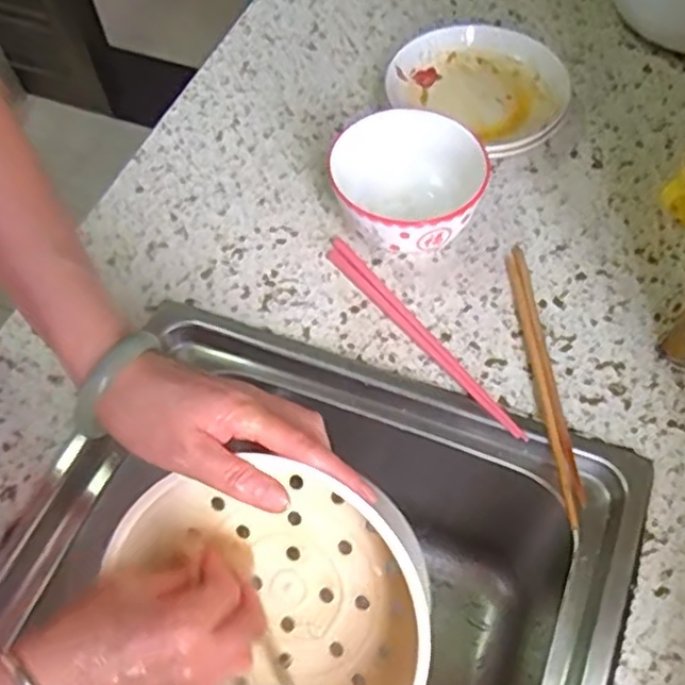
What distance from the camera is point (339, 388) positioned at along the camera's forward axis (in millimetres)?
550

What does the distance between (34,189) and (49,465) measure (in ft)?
0.681

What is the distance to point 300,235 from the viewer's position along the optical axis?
2.063 ft

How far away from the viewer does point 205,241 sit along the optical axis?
2.079ft

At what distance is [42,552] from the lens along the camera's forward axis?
48.6 cm

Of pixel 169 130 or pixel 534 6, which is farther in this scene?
pixel 534 6

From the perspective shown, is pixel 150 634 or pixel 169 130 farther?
pixel 169 130

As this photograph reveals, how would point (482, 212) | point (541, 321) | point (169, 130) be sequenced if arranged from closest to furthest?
1. point (541, 321)
2. point (482, 212)
3. point (169, 130)

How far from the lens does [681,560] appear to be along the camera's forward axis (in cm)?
46.0

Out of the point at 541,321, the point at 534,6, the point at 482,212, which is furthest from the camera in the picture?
the point at 534,6

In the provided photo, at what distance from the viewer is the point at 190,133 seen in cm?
70.6

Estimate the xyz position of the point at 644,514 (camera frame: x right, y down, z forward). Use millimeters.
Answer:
(209, 119, 477)

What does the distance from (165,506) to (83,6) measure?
61.87 inches

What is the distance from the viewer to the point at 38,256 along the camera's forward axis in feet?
1.290

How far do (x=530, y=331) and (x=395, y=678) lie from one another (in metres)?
0.283

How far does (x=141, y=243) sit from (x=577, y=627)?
465mm

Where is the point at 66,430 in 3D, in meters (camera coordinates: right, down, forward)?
(-0.202, 0.065, 0.533)

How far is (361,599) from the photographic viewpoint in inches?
17.15

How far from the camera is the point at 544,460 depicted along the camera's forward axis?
51.1 cm

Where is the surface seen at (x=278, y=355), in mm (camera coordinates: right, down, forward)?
(-50, 11, 562)

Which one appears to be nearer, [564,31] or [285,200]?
[285,200]

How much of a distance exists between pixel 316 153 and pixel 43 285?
0.350 meters

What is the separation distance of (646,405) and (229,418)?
32.2 cm
